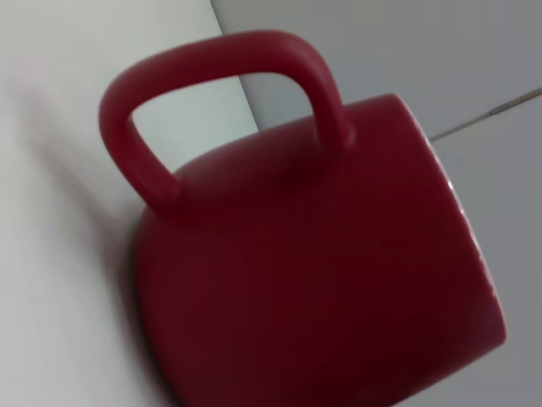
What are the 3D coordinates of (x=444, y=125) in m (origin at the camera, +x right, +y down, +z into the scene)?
(0.135, -0.064, 0.417)

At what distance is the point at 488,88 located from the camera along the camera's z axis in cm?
40.4

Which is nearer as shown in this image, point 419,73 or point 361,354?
point 361,354

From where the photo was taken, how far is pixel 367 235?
117 millimetres

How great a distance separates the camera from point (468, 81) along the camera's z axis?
0.409 meters

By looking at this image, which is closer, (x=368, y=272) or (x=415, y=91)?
(x=368, y=272)

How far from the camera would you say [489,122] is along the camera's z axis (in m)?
0.405

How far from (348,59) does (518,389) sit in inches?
12.29

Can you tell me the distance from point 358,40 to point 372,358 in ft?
1.206

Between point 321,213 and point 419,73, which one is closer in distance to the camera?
point 321,213

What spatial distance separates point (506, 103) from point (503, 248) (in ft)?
0.370

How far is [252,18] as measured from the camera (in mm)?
458

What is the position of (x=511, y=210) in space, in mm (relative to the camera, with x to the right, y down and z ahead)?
(183, 5, 404)

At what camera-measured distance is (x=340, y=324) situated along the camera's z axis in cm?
11.6

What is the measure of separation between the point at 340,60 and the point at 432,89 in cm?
8.1

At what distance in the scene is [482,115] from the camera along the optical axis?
1.334 feet

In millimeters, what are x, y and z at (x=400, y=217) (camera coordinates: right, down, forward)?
(28, 3, 116)

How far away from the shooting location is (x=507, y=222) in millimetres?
405

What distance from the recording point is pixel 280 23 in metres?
0.450

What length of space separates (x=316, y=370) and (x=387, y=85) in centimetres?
35.2
